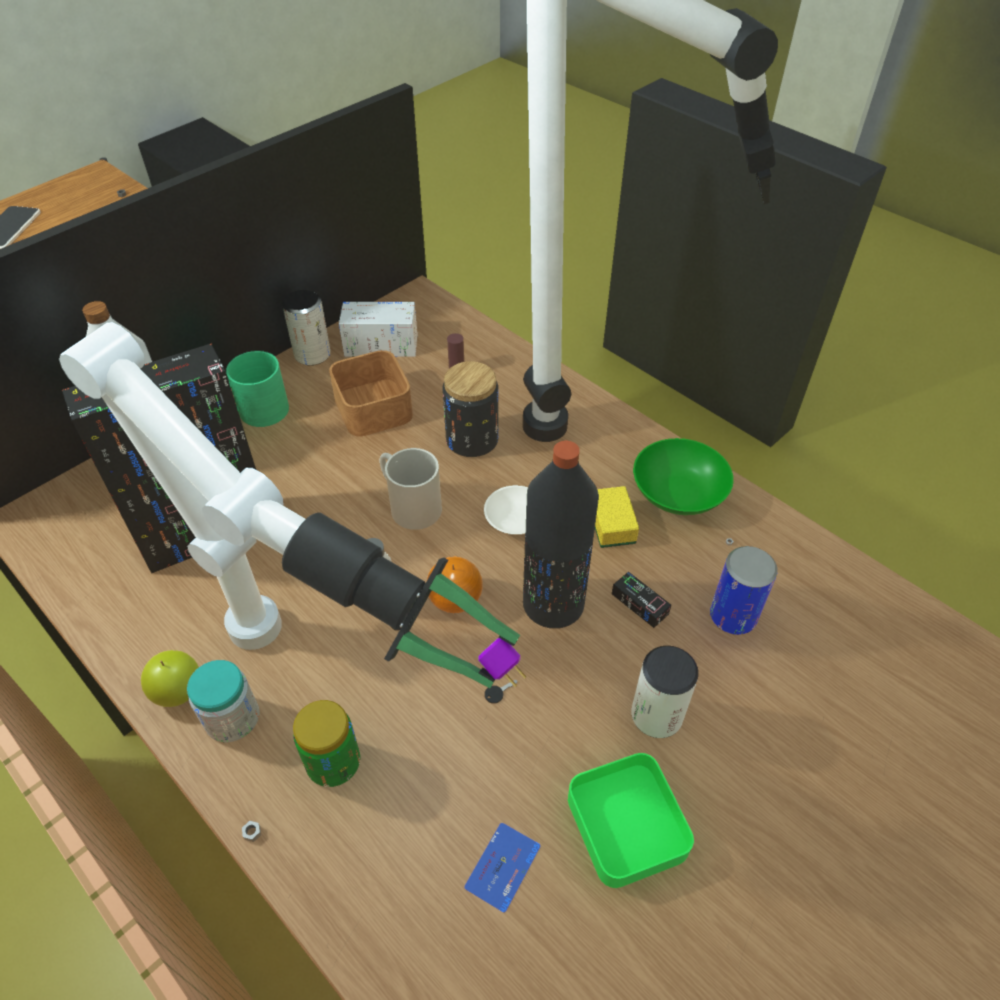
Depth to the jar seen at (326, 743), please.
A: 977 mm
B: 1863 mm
A
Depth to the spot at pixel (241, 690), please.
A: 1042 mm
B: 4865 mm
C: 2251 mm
A
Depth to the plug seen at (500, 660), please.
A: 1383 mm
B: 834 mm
B
